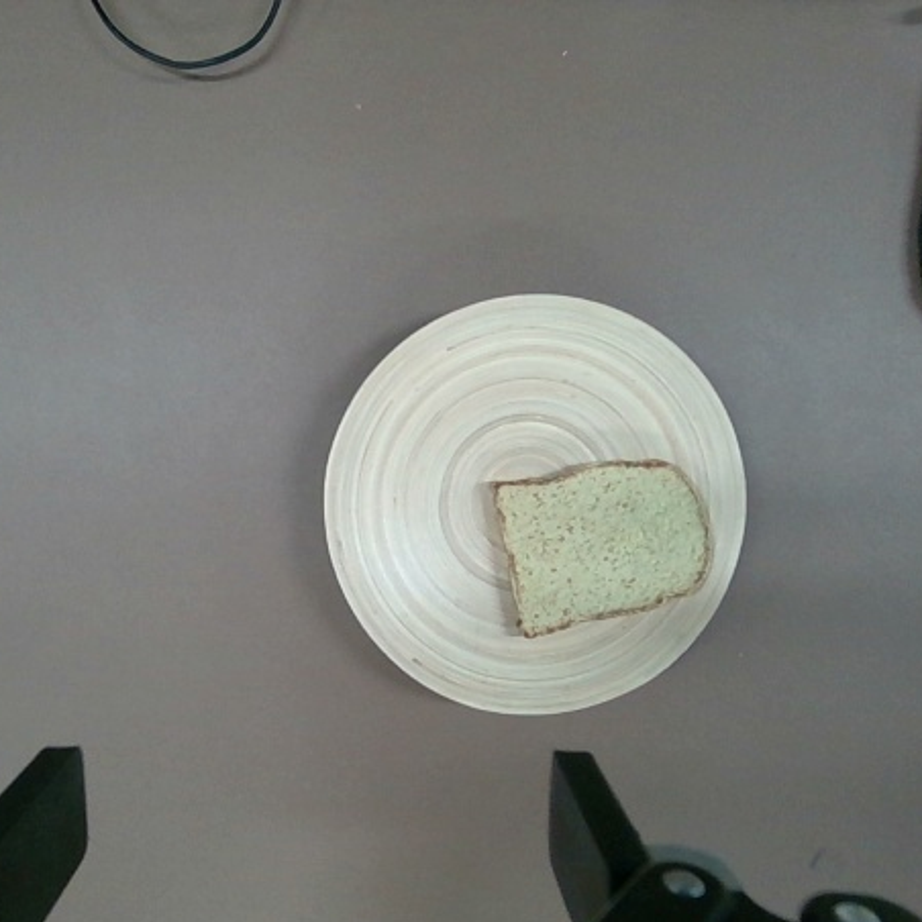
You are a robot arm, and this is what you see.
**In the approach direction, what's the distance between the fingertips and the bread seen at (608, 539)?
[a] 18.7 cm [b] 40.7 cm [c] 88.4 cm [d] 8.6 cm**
b

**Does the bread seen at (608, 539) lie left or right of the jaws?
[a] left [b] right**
b

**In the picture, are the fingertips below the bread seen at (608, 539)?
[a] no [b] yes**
b

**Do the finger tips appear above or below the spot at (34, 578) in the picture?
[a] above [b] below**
b

